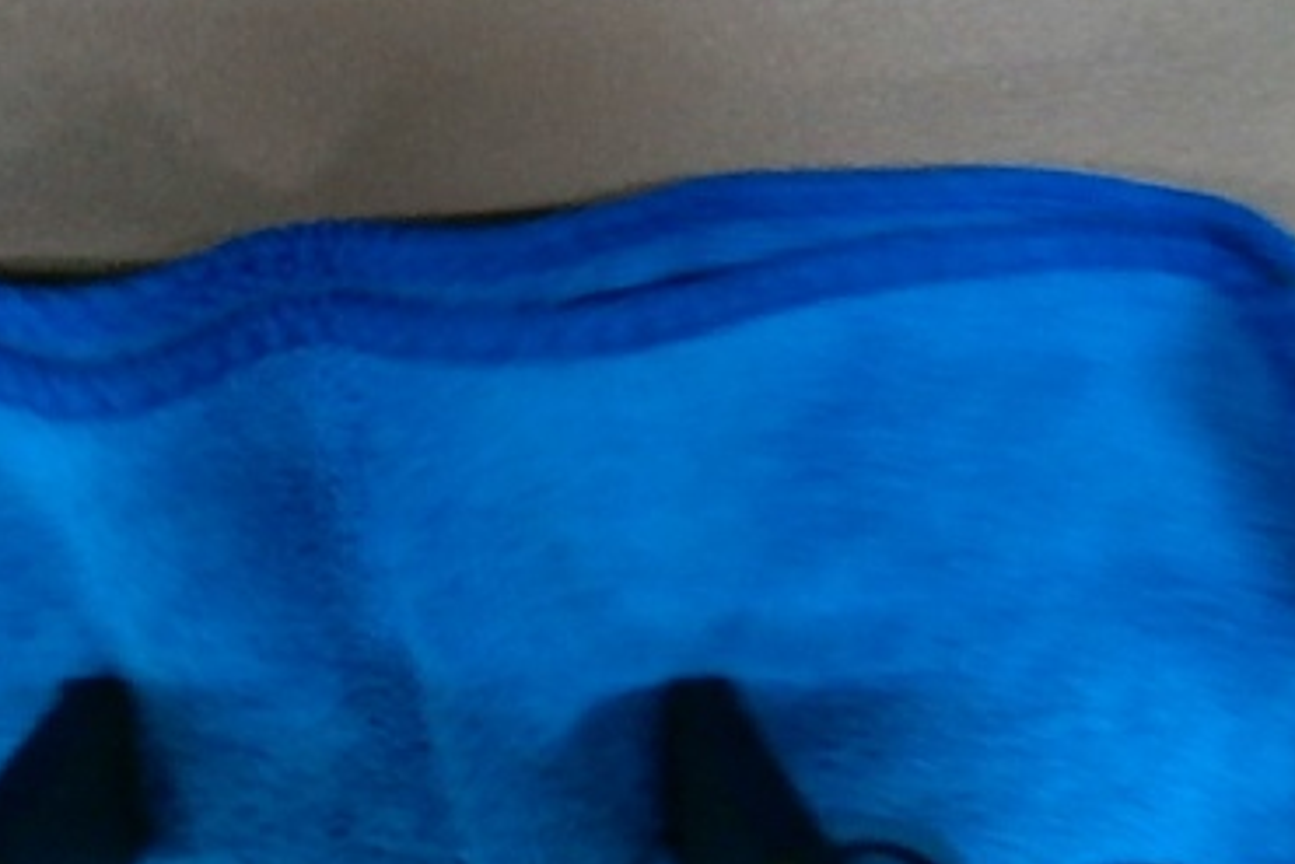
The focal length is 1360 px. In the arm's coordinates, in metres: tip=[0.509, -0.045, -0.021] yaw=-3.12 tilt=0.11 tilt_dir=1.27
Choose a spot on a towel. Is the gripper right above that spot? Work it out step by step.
Towel: pixel (418, 550)
Where the gripper would land: (402, 729)
Offset right in the picture ≈ 0.004 m
Offset up in the picture ≈ 0.031 m
Picture right, in the arm's axes = (cos(yaw), sin(yaw)) = (cos(-3.12), sin(-3.12)) = (-1.000, -0.022)
Picture up, in the arm's axes = (-sin(yaw), cos(yaw)) = (0.022, -1.000)
Move = offset right × picture right + offset up × picture up = 0.004 × (-1.000, -0.022) + 0.031 × (0.022, -1.000) = (-0.003, -0.031) m
New position = tip + move = (0.509, -0.045) + (-0.003, -0.031) = (0.506, -0.076) m
Distance to move = √((-0.003)² + (-0.031)²) = 0.031 m
Lined up (within 0.02 m)? 0.031 ≥ 0.02, so no
